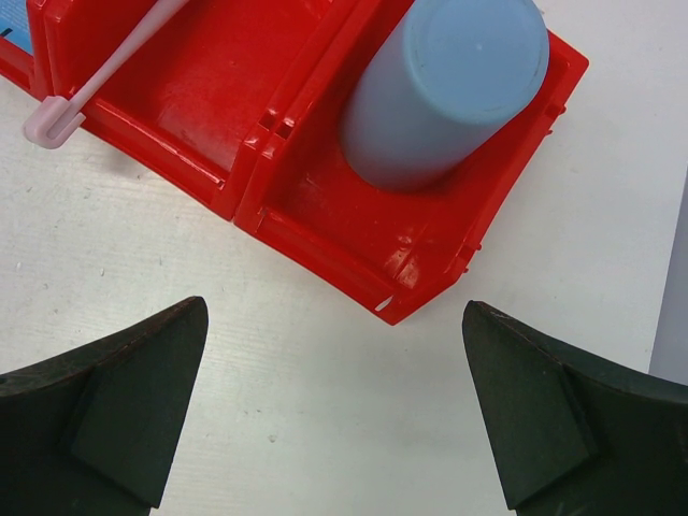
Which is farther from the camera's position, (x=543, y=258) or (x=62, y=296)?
(x=543, y=258)

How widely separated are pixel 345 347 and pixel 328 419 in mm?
52

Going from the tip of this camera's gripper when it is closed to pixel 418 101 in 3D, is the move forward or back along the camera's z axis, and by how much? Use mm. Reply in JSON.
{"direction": "forward", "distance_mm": 19}

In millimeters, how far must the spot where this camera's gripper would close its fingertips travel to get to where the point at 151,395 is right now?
65

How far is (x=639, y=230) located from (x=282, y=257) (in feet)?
0.864

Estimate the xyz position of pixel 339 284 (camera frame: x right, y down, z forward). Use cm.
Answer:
(-0.2, 1.7, 26.0)

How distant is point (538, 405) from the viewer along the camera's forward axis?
9.4 centimetres

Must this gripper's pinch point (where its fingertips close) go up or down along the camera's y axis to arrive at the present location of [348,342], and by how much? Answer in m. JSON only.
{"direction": "down", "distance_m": 0.041}

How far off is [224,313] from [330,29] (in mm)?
187

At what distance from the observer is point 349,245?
0.290 meters

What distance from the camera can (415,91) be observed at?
165 mm

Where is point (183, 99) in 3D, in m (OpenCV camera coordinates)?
(-0.105, -0.104, 0.279)

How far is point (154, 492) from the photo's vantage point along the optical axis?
0.108 metres

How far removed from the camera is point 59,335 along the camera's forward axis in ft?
0.919

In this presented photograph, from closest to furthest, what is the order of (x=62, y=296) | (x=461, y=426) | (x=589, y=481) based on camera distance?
(x=589, y=481), (x=62, y=296), (x=461, y=426)

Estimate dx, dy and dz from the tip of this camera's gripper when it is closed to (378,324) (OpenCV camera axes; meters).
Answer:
(0.029, 0.029, 0.148)

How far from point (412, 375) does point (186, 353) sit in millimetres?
205

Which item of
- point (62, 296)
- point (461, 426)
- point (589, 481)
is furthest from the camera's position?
point (461, 426)

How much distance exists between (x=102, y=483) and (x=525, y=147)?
224 mm

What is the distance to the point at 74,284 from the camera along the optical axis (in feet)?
0.918

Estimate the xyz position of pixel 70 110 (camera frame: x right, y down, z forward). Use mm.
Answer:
(-146, -79, 225)

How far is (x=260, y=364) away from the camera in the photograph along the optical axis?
11.48 inches

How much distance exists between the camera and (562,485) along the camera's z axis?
8.4cm

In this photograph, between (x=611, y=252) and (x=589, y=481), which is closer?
(x=589, y=481)

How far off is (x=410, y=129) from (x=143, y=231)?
0.192 metres

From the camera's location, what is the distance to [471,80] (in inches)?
6.44

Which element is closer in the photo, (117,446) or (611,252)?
(117,446)
